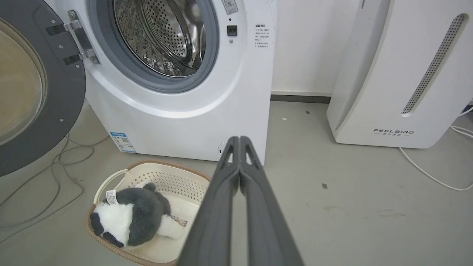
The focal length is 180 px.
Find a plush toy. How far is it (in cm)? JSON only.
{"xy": [130, 217], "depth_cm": 39.7}
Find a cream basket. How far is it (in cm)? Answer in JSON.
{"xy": [181, 183], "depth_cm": 58.0}
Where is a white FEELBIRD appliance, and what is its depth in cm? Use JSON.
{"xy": [403, 92], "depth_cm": 56.0}
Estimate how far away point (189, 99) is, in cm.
55.2
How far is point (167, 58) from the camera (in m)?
0.77
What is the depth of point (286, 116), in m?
0.95
